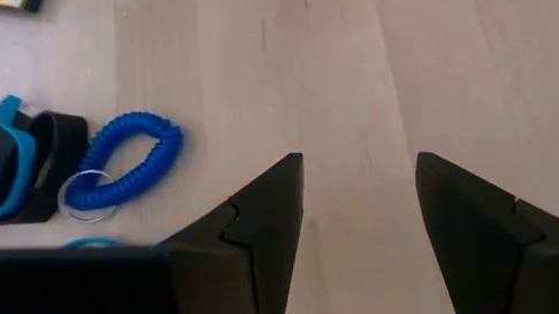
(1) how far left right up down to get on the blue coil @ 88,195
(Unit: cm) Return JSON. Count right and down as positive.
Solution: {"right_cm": -12.4, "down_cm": 4.4}
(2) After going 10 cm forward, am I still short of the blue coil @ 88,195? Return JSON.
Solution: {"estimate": false}
